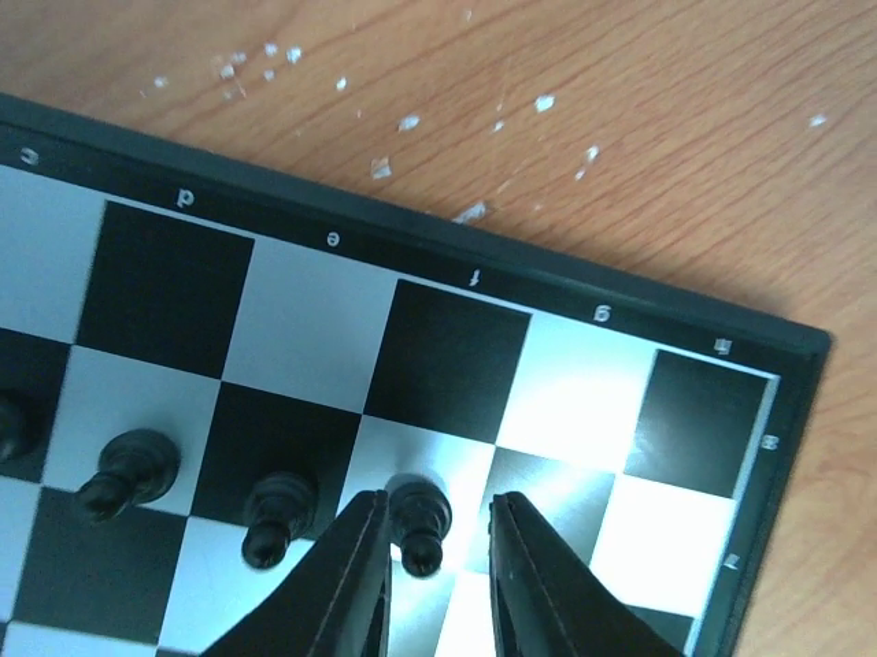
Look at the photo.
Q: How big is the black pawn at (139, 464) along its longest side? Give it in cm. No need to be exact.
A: close to 2 cm
